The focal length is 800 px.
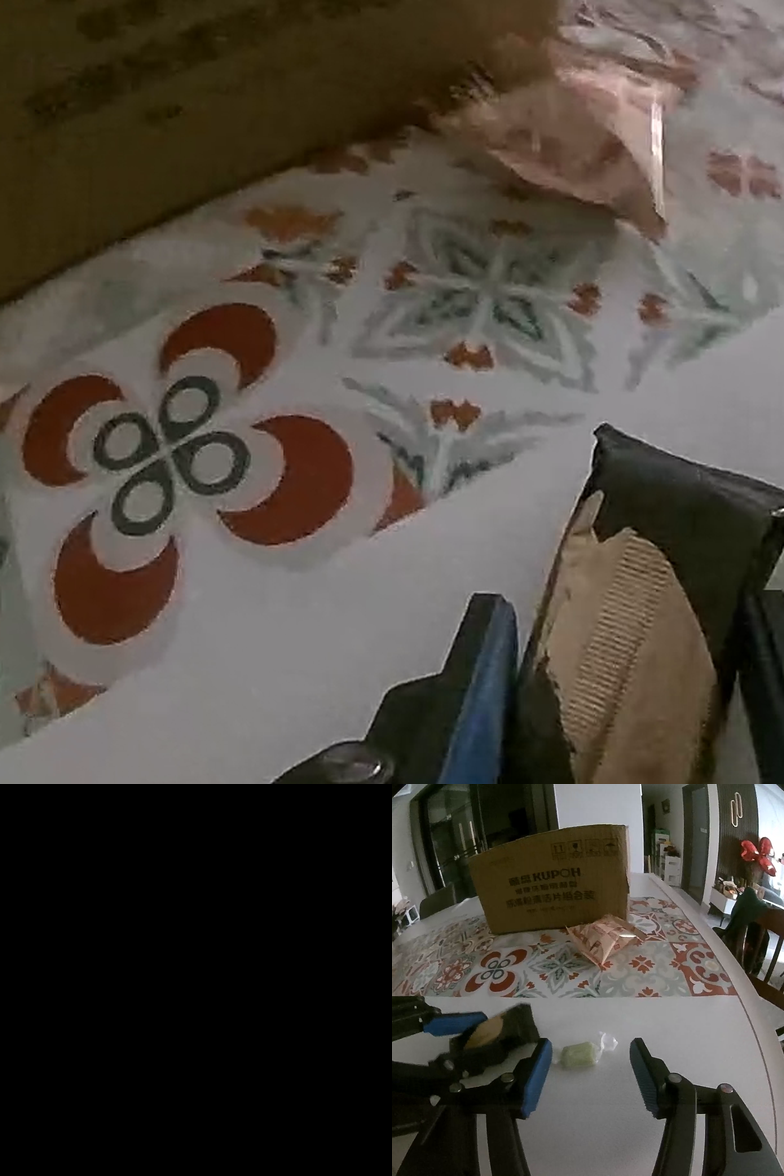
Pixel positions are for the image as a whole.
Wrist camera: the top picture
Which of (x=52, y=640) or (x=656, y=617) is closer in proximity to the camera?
(x=656, y=617)

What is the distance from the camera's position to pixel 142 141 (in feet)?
0.731

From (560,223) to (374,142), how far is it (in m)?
0.077

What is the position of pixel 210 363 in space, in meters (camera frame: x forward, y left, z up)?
(0.201, 0.047, 0.007)

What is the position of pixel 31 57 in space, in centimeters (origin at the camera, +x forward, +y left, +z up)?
(18.9, 10.4, 8.8)

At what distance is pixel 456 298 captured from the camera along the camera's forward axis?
201 millimetres

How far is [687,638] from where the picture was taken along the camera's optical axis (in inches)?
4.08

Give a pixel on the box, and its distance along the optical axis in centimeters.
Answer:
(182, 2), 19.8 centimeters

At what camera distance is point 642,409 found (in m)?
0.168

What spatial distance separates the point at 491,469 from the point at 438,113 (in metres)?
0.146

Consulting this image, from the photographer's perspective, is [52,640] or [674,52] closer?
[52,640]

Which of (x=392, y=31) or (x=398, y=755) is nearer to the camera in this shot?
(x=398, y=755)

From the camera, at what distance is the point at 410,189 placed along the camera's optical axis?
23.6cm

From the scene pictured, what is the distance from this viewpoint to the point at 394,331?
197mm

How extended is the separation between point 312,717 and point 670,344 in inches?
4.56

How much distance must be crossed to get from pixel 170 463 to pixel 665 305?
0.126 meters

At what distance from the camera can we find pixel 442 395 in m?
0.181

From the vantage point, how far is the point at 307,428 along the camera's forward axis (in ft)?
0.596

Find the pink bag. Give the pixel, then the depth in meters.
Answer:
[583,135], 0.197 meters
